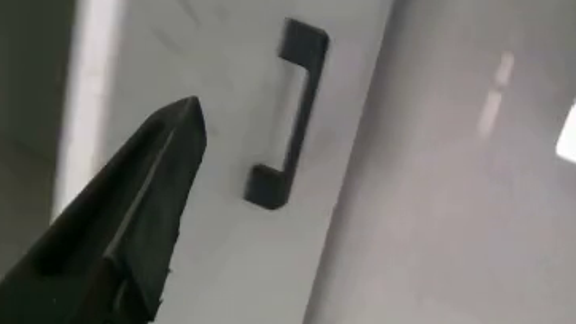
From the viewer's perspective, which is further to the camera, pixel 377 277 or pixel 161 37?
pixel 377 277

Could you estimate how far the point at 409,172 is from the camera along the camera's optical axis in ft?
2.270

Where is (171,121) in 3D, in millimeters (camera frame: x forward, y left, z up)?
(116, 25, 9)

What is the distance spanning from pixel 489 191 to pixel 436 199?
71mm

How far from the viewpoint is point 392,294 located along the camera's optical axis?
0.707m

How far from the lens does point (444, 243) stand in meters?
0.687

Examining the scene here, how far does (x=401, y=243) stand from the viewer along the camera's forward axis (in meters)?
0.701

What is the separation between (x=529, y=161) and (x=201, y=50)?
0.509 metres

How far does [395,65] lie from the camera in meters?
0.673

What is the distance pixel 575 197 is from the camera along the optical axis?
58.3 centimetres

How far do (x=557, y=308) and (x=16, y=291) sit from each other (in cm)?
66.0

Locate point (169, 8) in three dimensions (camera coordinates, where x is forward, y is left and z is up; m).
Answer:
(0.211, 0.047, 0.061)

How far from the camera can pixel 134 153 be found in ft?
0.349

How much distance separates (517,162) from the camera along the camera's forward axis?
2.049 feet

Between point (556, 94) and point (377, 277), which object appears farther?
point (377, 277)

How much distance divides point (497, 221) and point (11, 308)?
0.642m

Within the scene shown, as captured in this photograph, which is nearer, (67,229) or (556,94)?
(67,229)

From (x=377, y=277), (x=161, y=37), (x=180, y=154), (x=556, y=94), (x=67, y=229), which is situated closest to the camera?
(x=67, y=229)

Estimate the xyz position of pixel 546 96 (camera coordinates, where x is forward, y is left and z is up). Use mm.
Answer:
(591, -309, 79)

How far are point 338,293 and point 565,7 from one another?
0.487 metres

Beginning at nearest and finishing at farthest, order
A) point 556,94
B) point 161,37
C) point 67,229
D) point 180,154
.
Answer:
point 67,229 < point 180,154 < point 161,37 < point 556,94

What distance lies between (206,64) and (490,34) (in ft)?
1.587

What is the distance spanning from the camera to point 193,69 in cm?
23.8
